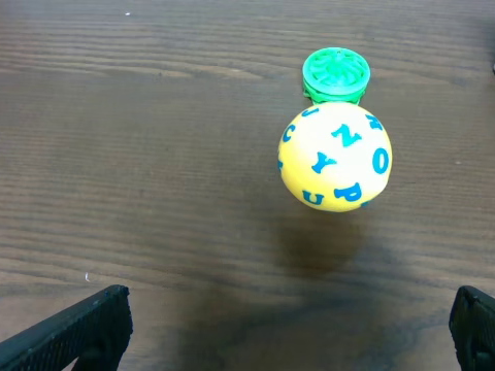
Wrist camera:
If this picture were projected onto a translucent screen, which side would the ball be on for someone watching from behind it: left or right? left
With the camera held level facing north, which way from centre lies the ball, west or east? east
